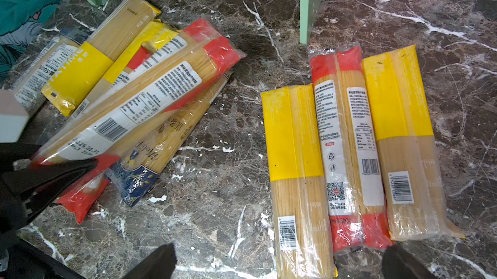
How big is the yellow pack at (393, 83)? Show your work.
Actual span ≈ 13.3 cm
Opposite edges: (387, 52), (404, 135)
Span in pixels = √((404 - 387)² + (135 - 52)²) = 85 px
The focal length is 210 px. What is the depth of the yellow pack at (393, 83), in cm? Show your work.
Depth = focal length × actual span / span in pixels = 210 × 13.3 / 85 = 32.9 cm
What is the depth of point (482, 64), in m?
0.344
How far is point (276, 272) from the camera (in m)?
0.294
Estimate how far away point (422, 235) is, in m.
0.256
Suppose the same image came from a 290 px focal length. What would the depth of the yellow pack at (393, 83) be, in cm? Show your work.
Depth = focal length × actual span / span in pixels = 290 × 13.3 / 85 = 45.4 cm
